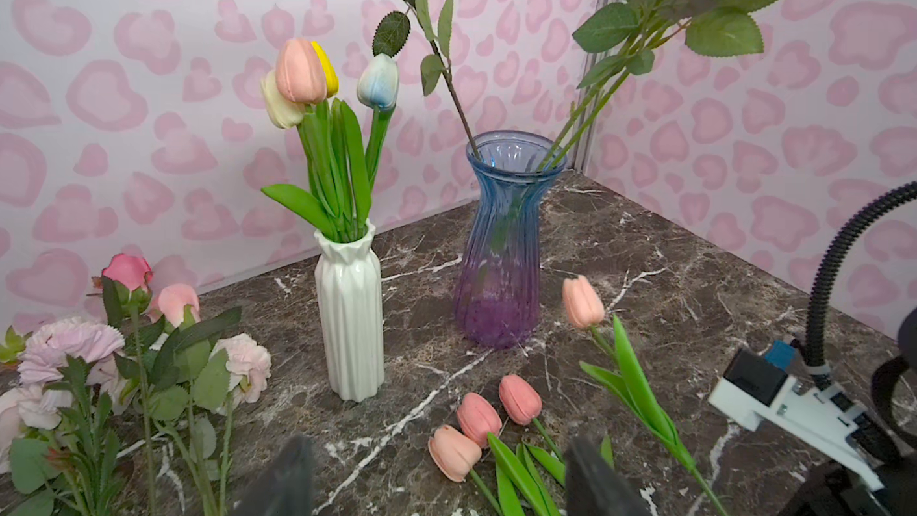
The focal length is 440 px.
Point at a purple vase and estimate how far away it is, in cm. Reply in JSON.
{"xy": [497, 288], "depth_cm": 47.7}
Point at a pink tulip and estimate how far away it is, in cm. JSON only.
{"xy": [454, 453], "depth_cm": 37.9}
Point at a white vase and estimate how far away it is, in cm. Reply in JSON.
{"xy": [345, 274], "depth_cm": 37.9}
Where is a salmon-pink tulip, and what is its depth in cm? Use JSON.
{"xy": [523, 404], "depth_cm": 42.4}
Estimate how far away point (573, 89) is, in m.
0.886
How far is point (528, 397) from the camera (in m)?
0.427
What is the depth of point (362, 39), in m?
0.611
